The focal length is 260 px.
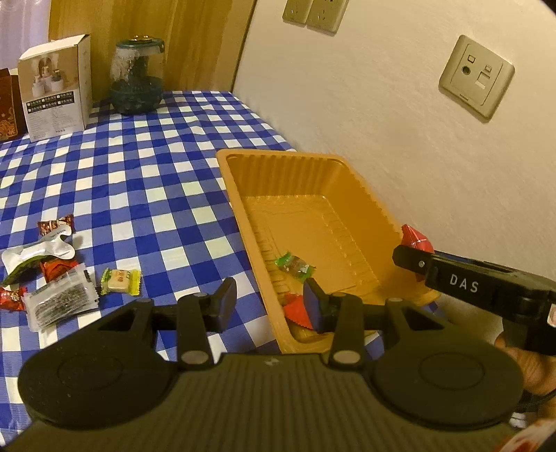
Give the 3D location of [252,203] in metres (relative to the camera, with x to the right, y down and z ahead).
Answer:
(-0.025, -0.023, 0.372)

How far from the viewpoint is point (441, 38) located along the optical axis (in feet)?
0.734

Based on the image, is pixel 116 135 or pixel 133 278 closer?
pixel 133 278

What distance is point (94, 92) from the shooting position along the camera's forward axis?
1.508ft

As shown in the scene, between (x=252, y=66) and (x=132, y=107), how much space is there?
0.320m

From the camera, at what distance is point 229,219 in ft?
1.122

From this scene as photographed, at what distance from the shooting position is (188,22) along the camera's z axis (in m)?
0.467

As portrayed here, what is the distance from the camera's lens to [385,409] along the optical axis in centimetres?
4.0

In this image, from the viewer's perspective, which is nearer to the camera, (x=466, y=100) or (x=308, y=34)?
(x=466, y=100)

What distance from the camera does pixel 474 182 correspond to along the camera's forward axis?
0.828 feet

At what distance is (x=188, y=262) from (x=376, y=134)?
0.326 metres

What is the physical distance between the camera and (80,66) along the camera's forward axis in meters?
0.317

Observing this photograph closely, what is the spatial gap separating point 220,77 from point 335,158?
1.478ft

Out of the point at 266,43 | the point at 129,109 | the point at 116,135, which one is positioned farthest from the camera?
the point at 266,43

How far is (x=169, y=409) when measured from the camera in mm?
40

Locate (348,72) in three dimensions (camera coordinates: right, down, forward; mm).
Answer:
(131, -248, 373)

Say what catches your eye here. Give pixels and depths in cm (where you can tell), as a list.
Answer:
- silver wrapper (41, 252)
- yellow-wrapped sweet (120, 280): 22.7 cm
- orange tray (239, 194)
- glass jar (136, 78)
- white box (56, 87)
- worktop (146, 181): 35.1 cm

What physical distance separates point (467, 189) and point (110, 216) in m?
0.465
